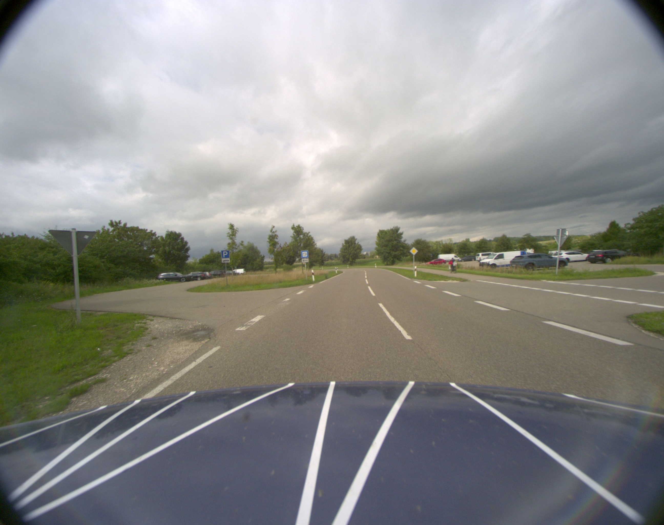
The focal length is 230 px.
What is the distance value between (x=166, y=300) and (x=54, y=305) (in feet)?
22.3

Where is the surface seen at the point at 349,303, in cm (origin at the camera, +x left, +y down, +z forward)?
(-63, 155, 937)

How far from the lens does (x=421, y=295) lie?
11.2m

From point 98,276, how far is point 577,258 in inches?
2193

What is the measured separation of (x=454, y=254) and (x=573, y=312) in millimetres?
76126

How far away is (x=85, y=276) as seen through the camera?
22.1 metres

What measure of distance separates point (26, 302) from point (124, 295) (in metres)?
4.33

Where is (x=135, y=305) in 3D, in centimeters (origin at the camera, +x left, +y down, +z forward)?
(987, 203, 1161)

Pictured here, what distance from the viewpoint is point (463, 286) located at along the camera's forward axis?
1425 cm

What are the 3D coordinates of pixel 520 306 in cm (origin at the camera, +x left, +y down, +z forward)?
(-649, 144, 807)

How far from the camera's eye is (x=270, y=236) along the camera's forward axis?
90.7 feet

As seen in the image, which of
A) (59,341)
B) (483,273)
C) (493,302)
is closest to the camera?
(59,341)

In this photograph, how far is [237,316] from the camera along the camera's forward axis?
760 centimetres

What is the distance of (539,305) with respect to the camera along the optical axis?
8.14 meters

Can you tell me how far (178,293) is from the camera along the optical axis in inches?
668

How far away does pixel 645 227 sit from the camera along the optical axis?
22223 mm

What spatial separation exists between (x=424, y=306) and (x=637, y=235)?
101 feet

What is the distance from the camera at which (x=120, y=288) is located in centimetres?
2287

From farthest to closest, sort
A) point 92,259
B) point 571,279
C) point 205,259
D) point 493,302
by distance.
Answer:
1. point 205,259
2. point 92,259
3. point 571,279
4. point 493,302

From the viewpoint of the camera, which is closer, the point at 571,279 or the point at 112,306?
the point at 112,306

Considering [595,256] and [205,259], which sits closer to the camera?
[595,256]

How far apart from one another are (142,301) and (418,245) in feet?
241

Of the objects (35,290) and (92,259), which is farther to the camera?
(92,259)
